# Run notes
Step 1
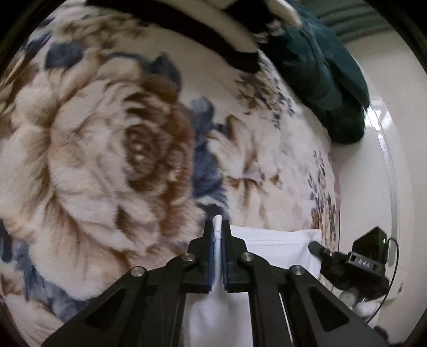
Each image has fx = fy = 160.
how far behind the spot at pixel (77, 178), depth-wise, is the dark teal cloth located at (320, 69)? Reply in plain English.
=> With the spot at pixel (77, 178) set to zero depth, the dark teal cloth located at (320, 69) sits at 22.5 centimetres.
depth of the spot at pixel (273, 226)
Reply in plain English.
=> The spot at pixel (273, 226) has a depth from the camera of 20.1 centimetres.
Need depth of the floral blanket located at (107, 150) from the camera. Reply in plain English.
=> The floral blanket located at (107, 150) appears at a camera distance of 9.4 centimetres.
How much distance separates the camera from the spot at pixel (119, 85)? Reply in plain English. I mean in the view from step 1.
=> The distance from the camera to the spot at pixel (119, 85) is 10.3 centimetres.
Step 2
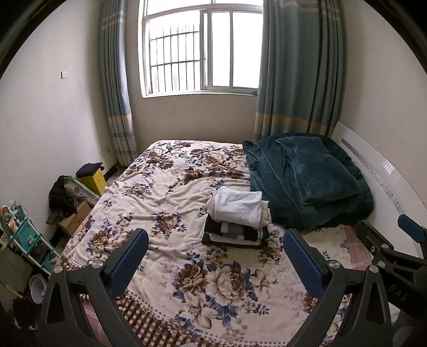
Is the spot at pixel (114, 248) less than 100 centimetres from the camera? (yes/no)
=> yes
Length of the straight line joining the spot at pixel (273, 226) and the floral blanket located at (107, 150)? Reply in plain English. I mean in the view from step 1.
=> As the crow flies, the spot at pixel (273, 226) to the floral blanket located at (107, 150) is 20.3 centimetres.
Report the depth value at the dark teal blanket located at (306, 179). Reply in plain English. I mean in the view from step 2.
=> From where the picture was taken, the dark teal blanket located at (306, 179) is about 85.6 centimetres away.
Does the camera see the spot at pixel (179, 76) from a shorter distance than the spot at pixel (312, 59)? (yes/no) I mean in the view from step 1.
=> yes
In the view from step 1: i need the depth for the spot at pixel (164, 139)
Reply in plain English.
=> The spot at pixel (164, 139) lies at roughly 12.8 centimetres from the camera.
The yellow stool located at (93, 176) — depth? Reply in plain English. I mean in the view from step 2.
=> Looking through the camera, the yellow stool located at (93, 176) is about 144.5 centimetres away.
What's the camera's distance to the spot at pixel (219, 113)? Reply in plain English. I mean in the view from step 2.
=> The spot at pixel (219, 113) lies at roughly 173.2 centimetres from the camera.
